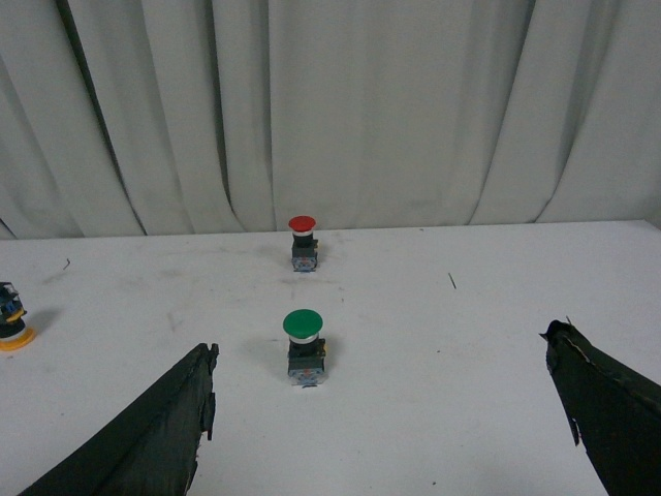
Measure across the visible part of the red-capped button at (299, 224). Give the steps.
Real size ≈ 3.8 cm
Edge pixels: (288, 224), (315, 224)
Size in the image = 315 − 288 = 27 px
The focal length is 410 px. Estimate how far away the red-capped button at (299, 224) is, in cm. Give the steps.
Depth = focal length × real size / size in the image = 410 × 3.8 / 27 = 57.7 cm
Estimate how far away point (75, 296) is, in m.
0.570
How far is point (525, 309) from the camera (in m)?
0.521
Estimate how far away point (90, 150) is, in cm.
60.8
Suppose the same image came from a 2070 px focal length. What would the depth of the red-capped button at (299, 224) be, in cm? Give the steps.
Depth = focal length × real size / size in the image = 2070 × 3.8 / 27 = 291.3 cm
